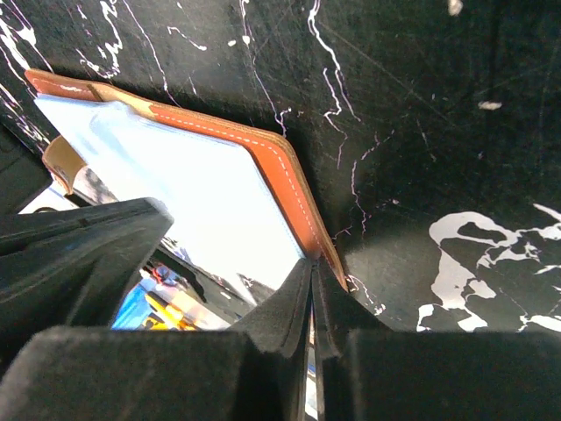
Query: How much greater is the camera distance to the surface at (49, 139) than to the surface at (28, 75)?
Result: The difference in camera distance, the surface at (49, 139) minus the surface at (28, 75), is 10.7 cm.
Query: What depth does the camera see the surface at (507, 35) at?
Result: The distance between the lens and the surface at (507, 35) is 5.2 cm.
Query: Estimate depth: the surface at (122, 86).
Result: Seen from the camera, the surface at (122, 86) lies at a depth of 14.7 cm.
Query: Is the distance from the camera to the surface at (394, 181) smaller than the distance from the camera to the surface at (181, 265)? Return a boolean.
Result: True
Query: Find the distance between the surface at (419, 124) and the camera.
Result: The z-distance from the camera to the surface at (419, 124) is 7.4 cm.
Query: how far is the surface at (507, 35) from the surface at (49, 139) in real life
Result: The surface at (49, 139) and the surface at (507, 35) are 31.8 cm apart.
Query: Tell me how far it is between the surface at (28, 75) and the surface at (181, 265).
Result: The 3D distance between the surface at (28, 75) and the surface at (181, 265) comes to 22.7 cm.
